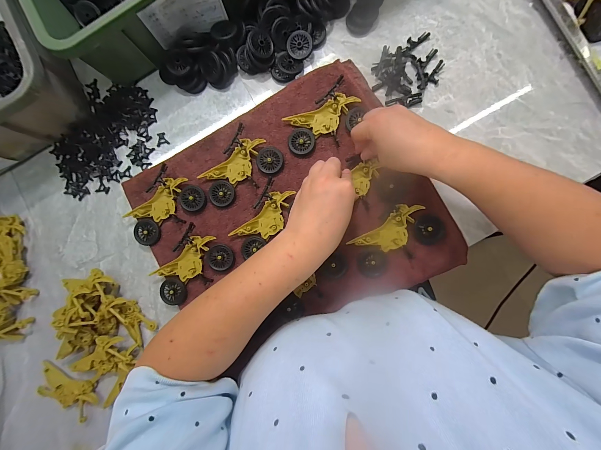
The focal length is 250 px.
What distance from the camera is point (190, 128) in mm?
388

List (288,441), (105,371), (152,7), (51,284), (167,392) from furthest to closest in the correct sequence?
(51,284)
(105,371)
(152,7)
(167,392)
(288,441)

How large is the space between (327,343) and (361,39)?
0.413 meters

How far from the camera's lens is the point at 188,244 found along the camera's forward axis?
0.356 metres

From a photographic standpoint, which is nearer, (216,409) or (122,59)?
(216,409)

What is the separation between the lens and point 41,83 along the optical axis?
0.325 meters

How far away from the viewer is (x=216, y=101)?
15.31 inches

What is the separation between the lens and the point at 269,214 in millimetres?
353

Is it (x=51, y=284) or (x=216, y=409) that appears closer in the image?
(x=216, y=409)

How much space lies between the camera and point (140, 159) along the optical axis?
39.0 centimetres

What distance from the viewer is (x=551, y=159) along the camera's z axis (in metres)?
0.332

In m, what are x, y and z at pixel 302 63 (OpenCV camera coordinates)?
(0.003, -0.238, 0.371)

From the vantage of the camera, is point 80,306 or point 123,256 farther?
point 123,256

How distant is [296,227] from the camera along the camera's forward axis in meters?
0.268

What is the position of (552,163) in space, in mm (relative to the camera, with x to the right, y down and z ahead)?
(330, -81, 331)

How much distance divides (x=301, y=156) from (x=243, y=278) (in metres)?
0.193

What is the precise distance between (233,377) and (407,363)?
189mm

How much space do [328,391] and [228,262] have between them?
0.679 feet

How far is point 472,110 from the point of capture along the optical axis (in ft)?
1.142

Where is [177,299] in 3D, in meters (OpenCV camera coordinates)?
(-0.174, 0.105, 0.356)

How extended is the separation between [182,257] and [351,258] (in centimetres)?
23.7

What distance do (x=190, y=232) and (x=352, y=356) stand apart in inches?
10.33

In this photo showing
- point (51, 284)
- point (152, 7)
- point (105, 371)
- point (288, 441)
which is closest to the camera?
point (288, 441)
